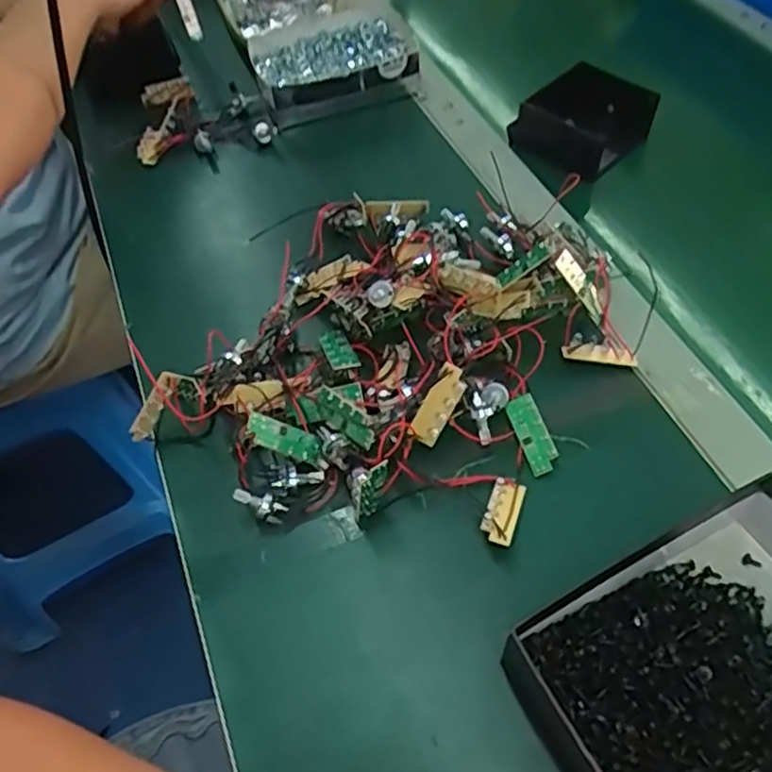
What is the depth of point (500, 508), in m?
0.37
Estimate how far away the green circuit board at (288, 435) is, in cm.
38.0
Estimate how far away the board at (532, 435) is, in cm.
39.9
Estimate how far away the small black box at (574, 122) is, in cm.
57.2
